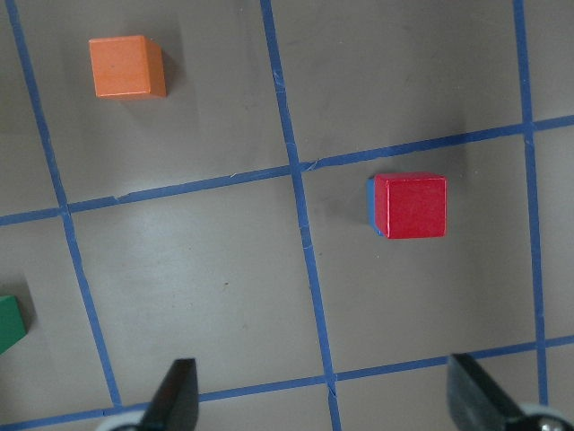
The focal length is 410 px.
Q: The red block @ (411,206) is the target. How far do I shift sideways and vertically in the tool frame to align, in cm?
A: 9 centimeters to the right, 5 centimeters up
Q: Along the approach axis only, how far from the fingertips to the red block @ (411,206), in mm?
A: 178 millimeters
